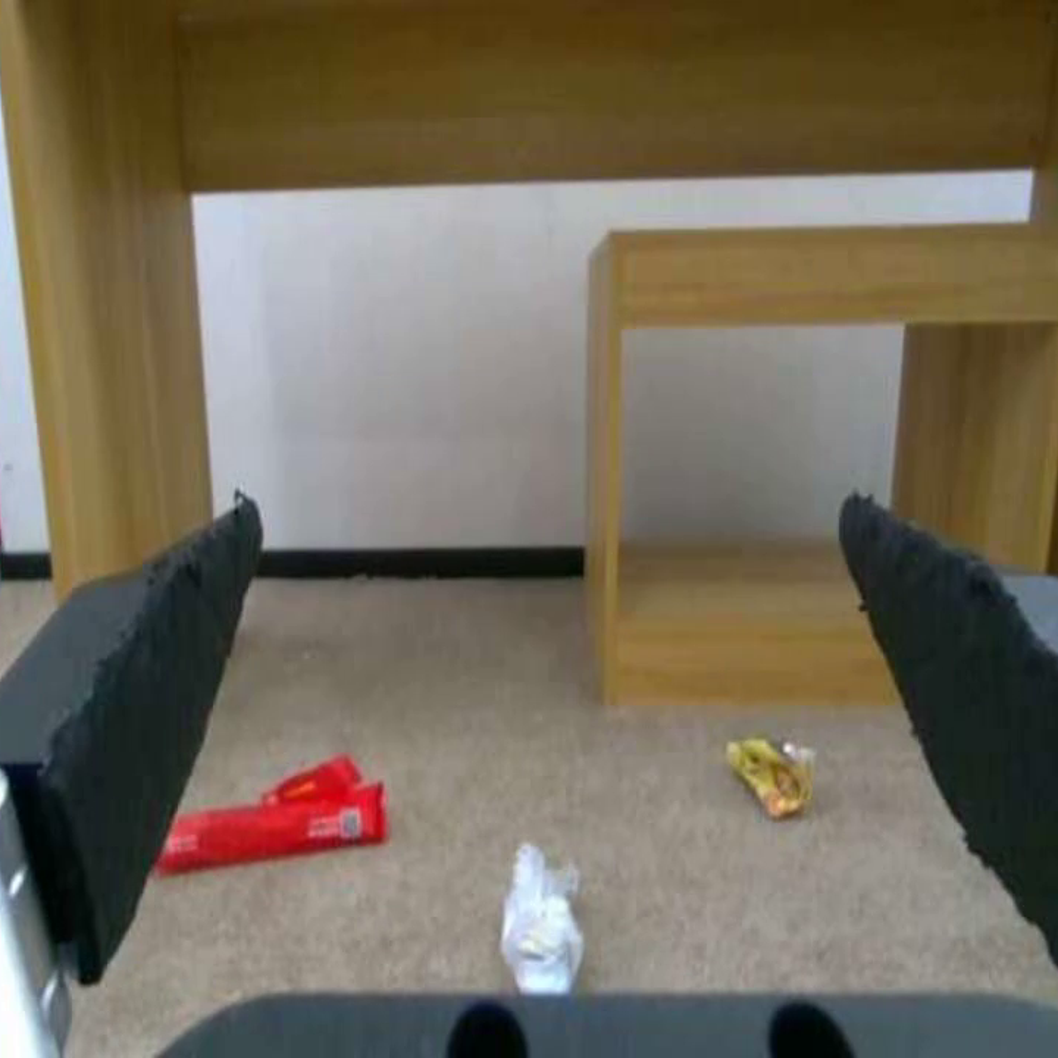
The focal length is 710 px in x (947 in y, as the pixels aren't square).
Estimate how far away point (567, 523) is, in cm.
143.5
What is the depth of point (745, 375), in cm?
138.3
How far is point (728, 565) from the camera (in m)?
1.187
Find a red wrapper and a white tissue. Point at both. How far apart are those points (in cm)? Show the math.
Red wrapper: at (275, 822), depth ≈ 70.2 cm
White tissue: at (540, 925), depth ≈ 56.4 cm
Gap across the image ≈ 25.6 cm
Depth gap = 70.2 - 56.4 = 13.8 cm
Straight-line distance = sqrt(gap across the image^2 + depth gap^2) = sqrt(25.6^2 + 13.8^2) = 29.1 cm
